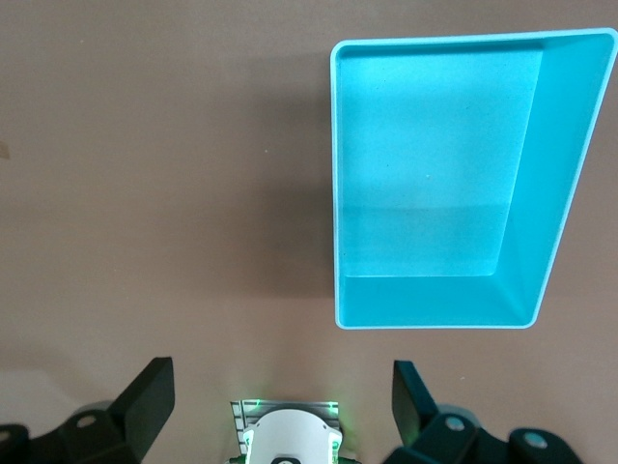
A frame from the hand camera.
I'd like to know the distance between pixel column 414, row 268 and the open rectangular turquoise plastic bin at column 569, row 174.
225 mm.
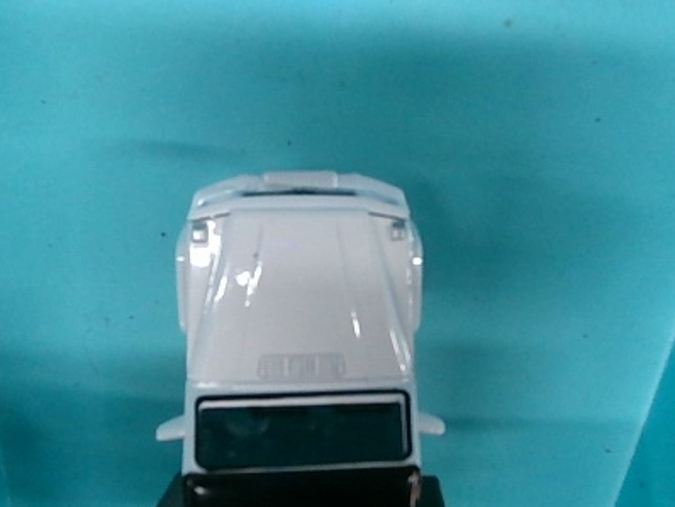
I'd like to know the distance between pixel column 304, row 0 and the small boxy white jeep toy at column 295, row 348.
90 mm.
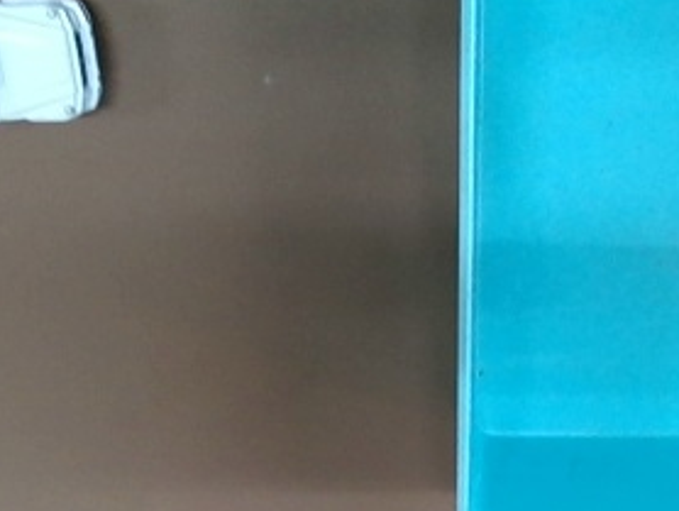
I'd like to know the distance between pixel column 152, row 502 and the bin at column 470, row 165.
303 mm.
